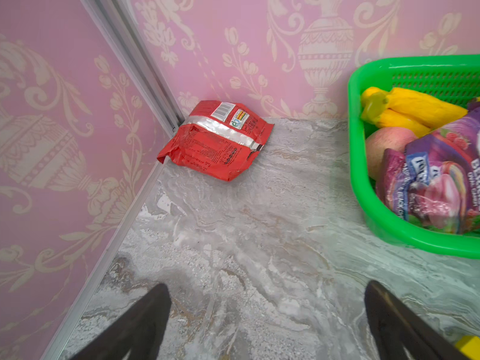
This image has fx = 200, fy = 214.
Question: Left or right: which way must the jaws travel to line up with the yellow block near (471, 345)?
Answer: right

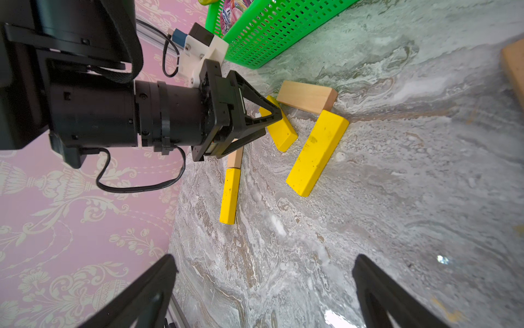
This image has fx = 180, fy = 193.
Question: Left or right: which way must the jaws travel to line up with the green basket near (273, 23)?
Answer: right

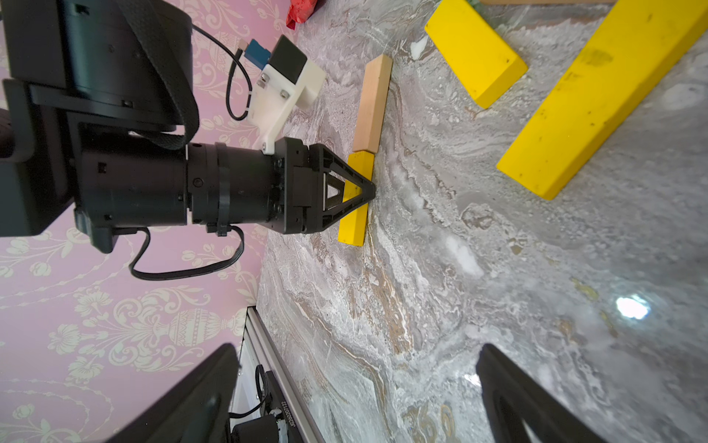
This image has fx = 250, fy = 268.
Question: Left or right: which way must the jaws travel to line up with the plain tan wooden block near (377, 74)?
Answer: right

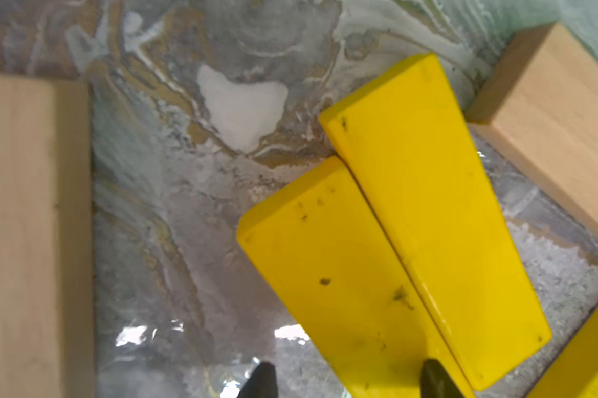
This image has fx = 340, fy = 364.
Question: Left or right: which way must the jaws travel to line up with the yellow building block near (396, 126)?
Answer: right

